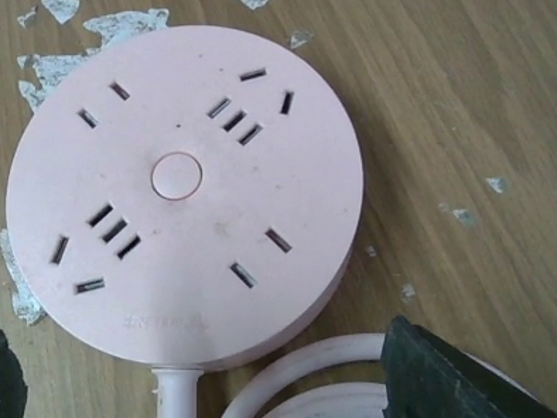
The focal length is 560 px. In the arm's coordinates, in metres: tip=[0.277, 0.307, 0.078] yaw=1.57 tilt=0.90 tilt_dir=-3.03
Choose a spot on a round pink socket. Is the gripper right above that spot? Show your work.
Round pink socket: pixel (184, 202)
Spot straight below the gripper: (234, 380)
Error right in the image ≈ -0.010 m
Error up in the image ≈ 0.044 m
Image right, in the arm's axes = (cos(yaw), sin(yaw)) = (cos(1.57), sin(1.57)) = (0.001, 1.000)
Image up, in the arm's axes = (-sin(yaw), cos(yaw)) = (-1.000, 0.001)
Move = error right × image right + error up × image up = -0.010 × (0.001, 1.000) + 0.044 × (-1.000, 0.001) = (-0.044, -0.010) m
Target = tip + move = (0.277, 0.307) + (-0.044, -0.010) = (0.233, 0.297) m
Length of the move = √((-0.044)² + (-0.010)²) = 0.045 m
Lined up (within 0.02 m)? 0.045 ≥ 0.02, so no
